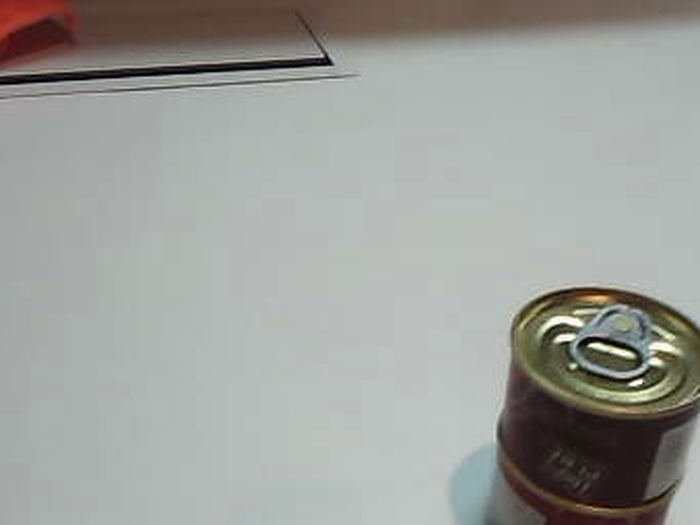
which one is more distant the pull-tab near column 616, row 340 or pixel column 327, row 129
Pixel column 327, row 129 is farther.

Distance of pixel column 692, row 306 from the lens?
Depth: 39.0 centimetres.

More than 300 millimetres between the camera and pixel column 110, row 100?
yep

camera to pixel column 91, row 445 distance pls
31.4 centimetres, roughly.

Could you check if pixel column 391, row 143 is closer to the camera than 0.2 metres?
nope

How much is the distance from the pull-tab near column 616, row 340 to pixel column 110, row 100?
My estimate is 37.0 centimetres.

